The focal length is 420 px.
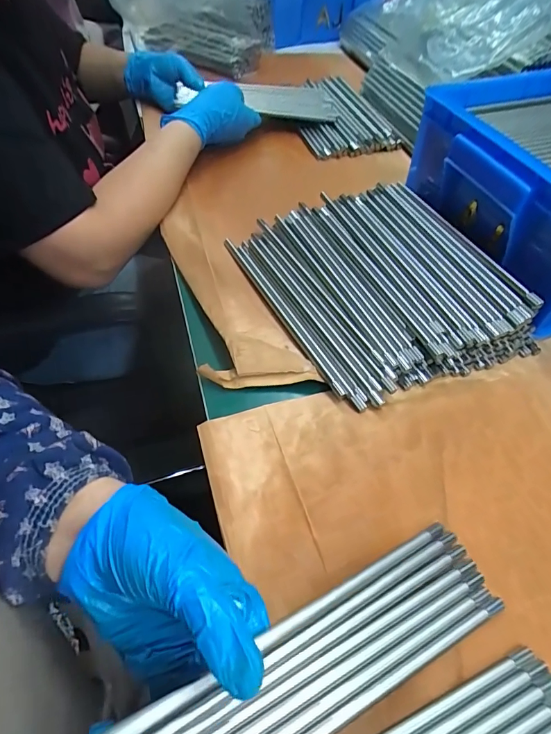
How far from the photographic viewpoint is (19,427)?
0.840 feet

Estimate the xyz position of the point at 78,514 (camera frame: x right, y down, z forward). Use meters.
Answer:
(-0.104, 0.078, 0.220)

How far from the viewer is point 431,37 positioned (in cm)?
56.5

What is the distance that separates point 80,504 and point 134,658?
0.084 m

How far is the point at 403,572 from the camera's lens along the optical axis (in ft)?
0.834

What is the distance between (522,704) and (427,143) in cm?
49.1

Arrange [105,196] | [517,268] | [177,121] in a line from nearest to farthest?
[517,268], [105,196], [177,121]

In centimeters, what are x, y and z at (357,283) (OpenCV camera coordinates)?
(9.0, -9.1, 45.4)

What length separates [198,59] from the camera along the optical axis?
816mm

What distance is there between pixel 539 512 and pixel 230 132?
56.4 cm

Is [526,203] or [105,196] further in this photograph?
[105,196]

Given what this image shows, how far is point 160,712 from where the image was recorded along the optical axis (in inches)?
7.16

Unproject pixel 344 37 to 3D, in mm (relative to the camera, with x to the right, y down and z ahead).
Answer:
(146, -694, 877)

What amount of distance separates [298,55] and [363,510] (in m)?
0.866

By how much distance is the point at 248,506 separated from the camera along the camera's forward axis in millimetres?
291

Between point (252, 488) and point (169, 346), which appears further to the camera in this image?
point (169, 346)

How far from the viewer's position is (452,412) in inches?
12.92

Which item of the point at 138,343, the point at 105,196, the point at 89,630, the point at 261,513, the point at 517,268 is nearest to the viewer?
the point at 261,513

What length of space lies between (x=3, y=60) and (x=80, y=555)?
504mm

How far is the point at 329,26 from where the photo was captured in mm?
857

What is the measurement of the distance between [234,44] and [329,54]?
19.6 centimetres

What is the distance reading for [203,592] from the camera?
0.586 ft

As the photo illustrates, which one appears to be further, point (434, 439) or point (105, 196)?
point (105, 196)
